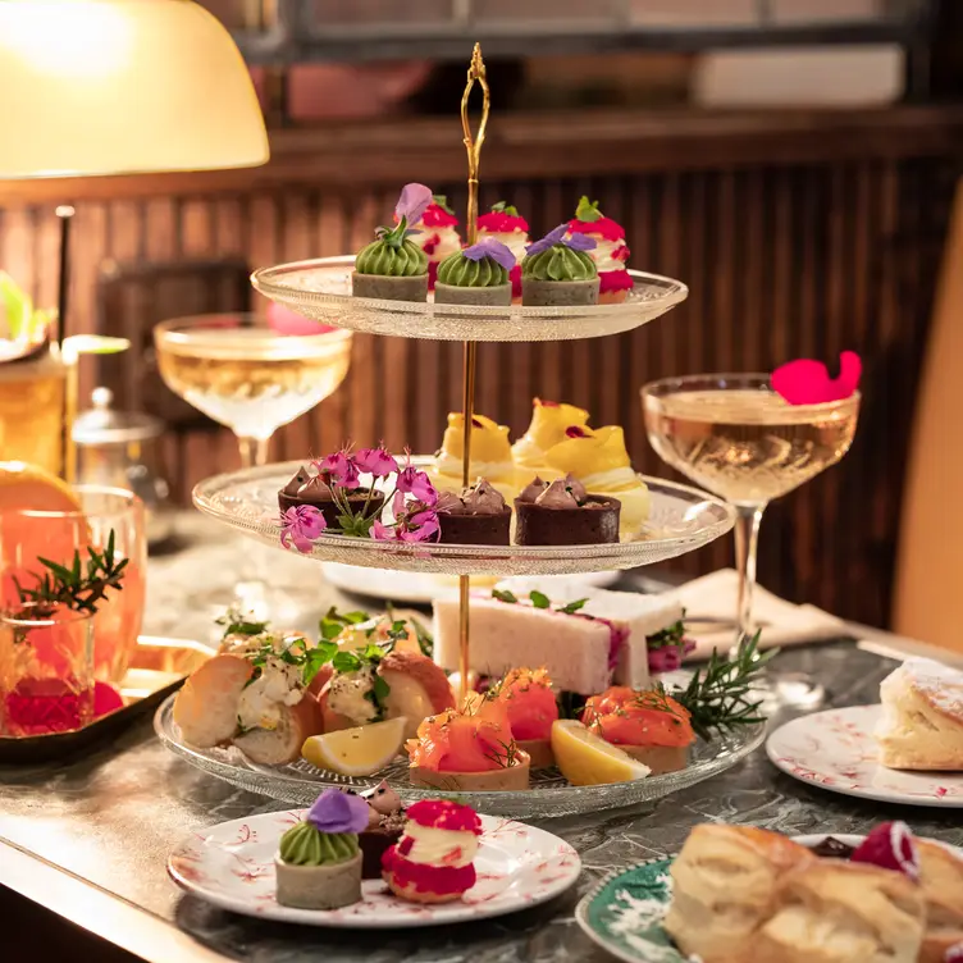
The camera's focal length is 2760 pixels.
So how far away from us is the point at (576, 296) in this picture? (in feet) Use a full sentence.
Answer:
The point at (576, 296) lies at roughly 4.2 feet from the camera.
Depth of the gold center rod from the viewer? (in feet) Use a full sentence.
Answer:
In this image, the depth of the gold center rod is roughly 4.4 feet.
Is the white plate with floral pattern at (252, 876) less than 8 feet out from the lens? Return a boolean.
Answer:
true
